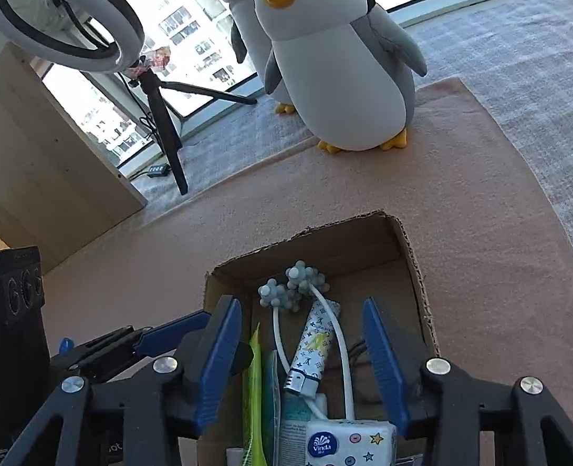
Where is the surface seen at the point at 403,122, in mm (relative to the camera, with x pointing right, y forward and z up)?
(115, 292, 108)

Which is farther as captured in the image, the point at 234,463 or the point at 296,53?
the point at 296,53

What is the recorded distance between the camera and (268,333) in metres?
0.265

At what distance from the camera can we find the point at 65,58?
1.164 feet

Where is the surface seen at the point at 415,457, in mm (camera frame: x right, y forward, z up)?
(84, 168, -153)

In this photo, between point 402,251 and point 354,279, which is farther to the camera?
point 354,279

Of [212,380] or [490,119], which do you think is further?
[490,119]

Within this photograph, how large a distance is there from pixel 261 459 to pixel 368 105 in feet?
0.959

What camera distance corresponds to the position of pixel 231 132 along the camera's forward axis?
52.1 centimetres

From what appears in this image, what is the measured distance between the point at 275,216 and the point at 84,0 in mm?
311

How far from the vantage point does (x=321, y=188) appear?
34.7cm

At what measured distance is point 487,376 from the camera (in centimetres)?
17.8

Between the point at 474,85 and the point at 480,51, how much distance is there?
0.260ft

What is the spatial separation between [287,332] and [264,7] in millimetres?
280

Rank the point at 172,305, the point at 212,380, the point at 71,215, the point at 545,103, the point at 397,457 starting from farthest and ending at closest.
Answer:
the point at 71,215 → the point at 172,305 → the point at 545,103 → the point at 397,457 → the point at 212,380

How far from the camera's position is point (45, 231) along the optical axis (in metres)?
0.623

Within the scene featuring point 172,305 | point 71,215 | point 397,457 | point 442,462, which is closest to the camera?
point 442,462

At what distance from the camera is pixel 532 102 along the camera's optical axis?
9.84 inches

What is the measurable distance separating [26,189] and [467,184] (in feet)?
2.554

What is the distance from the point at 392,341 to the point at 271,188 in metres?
0.313

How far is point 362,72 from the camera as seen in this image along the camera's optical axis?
0.247 meters

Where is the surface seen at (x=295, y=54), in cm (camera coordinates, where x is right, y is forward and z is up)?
(0.7, 25.3, 15.5)

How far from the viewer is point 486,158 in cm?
25.5
